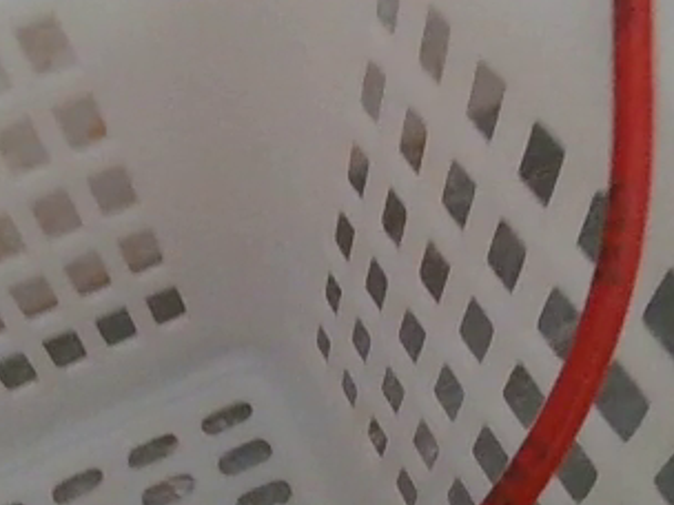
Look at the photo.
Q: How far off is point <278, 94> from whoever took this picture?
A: Around 0.128 m.
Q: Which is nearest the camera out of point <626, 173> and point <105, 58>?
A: Point <626, 173> is closer to the camera.
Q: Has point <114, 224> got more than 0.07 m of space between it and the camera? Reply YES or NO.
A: YES
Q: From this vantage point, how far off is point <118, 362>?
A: The camera is 0.168 m from point <118, 362>.
